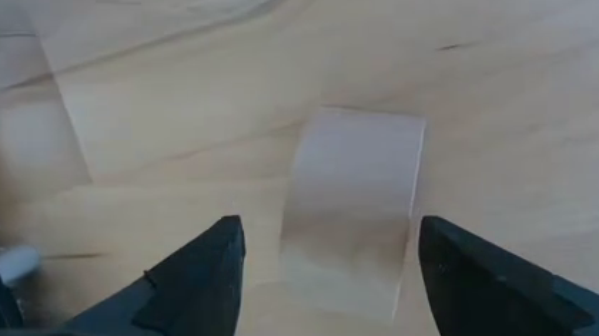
### Could you figure out which of the tan block @ [350, 214] and point [212, 228] is farther away?
The tan block @ [350, 214]

### What's the distance between point [474, 187] and the tan block @ [350, 214]?
Roughly 38 mm

### distance from camera to point [398, 278]?
Roughly 118 mm

### How far is point [539, 104] to point [411, 332]?
Roughly 79 mm

